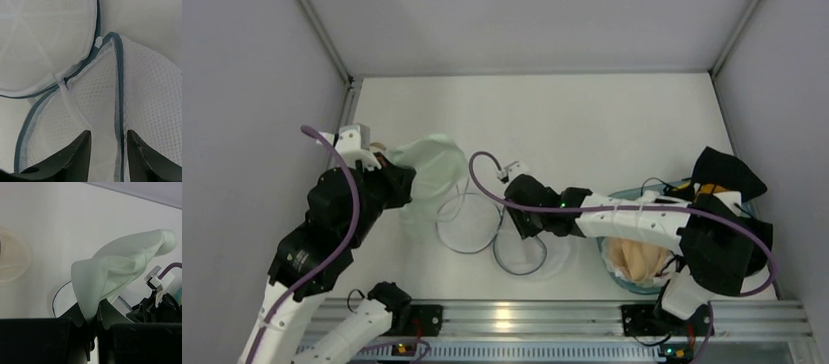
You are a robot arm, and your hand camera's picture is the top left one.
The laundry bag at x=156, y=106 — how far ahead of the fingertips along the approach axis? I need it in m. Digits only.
0.035
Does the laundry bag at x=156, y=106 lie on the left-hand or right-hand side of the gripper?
right
